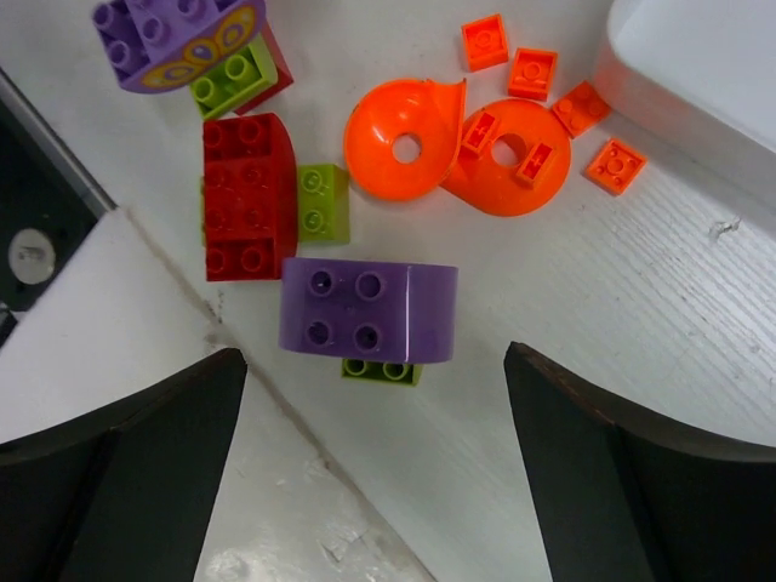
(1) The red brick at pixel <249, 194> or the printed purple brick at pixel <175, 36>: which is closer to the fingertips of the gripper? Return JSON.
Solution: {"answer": "red brick"}
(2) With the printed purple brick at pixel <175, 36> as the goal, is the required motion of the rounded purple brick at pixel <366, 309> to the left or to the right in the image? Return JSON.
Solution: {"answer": "left"}
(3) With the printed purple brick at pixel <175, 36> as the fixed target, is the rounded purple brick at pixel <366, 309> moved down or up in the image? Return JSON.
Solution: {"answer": "up"}
